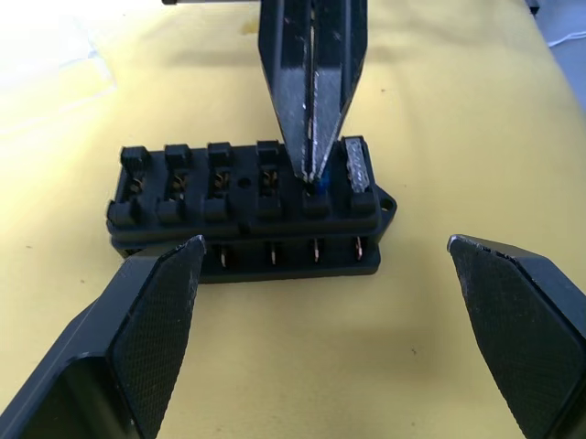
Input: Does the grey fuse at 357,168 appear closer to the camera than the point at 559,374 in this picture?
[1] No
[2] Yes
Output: 1
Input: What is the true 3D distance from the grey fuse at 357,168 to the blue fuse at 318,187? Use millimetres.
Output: 14 millimeters
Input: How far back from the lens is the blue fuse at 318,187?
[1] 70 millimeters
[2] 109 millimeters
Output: 2
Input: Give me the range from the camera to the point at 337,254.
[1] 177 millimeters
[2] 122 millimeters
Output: 2
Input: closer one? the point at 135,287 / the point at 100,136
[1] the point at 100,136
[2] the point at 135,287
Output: 2
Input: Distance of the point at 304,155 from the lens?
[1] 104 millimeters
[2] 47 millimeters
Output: 1
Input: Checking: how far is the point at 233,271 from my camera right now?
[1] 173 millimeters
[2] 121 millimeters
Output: 2
